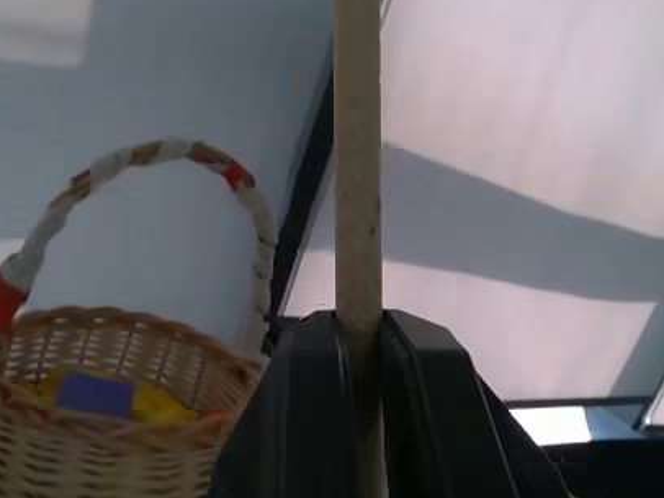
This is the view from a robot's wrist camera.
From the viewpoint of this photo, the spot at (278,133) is 83.9 cm away.
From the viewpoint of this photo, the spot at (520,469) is 6.6 cm away.
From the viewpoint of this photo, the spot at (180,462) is 36.4 cm away.
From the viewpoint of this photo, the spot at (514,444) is 6.8 cm away.
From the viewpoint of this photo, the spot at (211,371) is 49.4 cm away.
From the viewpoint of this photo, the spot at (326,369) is 7.2 cm away.
